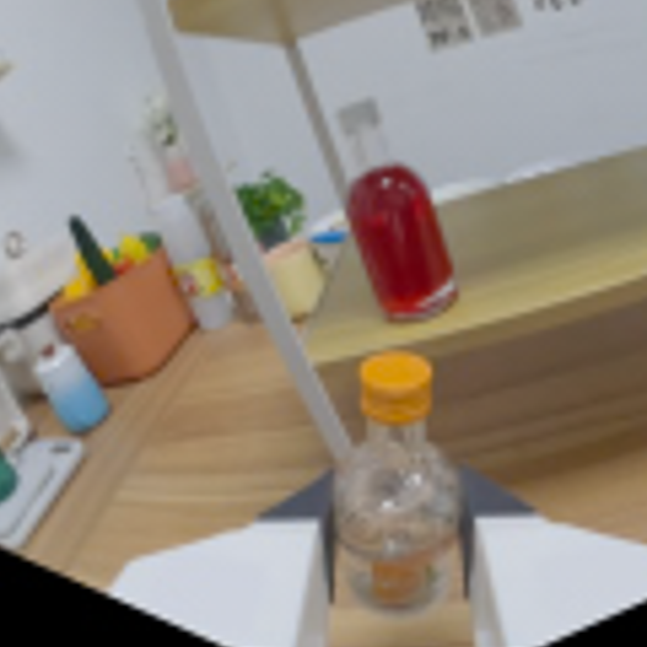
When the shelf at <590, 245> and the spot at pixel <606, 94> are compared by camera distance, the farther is the spot at pixel <606, 94>.
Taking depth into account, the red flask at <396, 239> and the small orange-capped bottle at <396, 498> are twelve centimetres apart.
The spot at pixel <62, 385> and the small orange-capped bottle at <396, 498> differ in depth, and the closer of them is the small orange-capped bottle at <396, 498>.
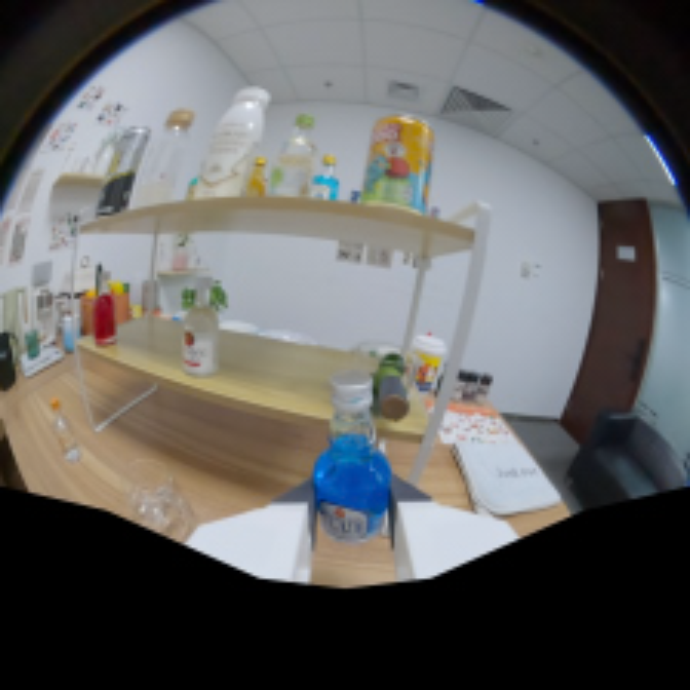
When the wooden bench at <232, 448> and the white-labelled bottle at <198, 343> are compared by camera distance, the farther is the wooden bench.
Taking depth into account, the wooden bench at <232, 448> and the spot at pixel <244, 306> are one hundred ninety centimetres apart.
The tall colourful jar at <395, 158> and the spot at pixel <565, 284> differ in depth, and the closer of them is the tall colourful jar at <395, 158>.
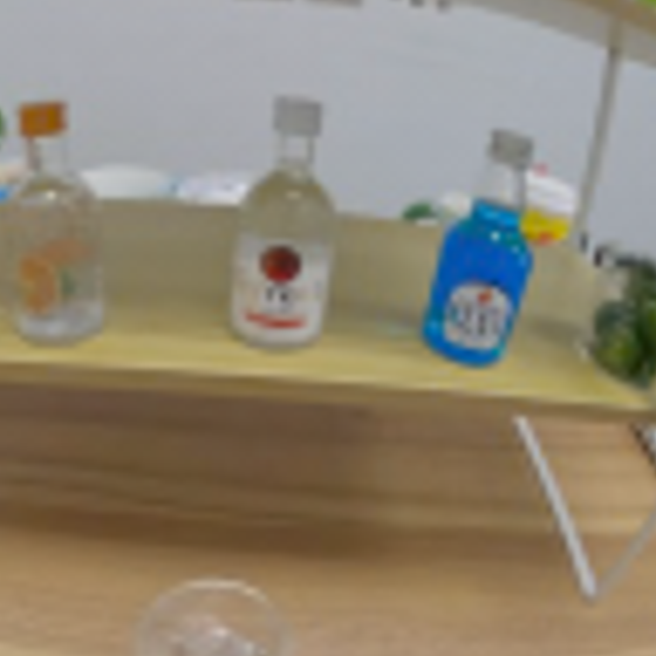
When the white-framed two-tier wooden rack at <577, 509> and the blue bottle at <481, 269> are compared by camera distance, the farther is the white-framed two-tier wooden rack.
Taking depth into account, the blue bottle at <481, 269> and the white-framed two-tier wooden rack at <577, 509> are twenty-eight centimetres apart.
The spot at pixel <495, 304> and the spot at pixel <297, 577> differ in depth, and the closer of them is the spot at pixel <495, 304>.
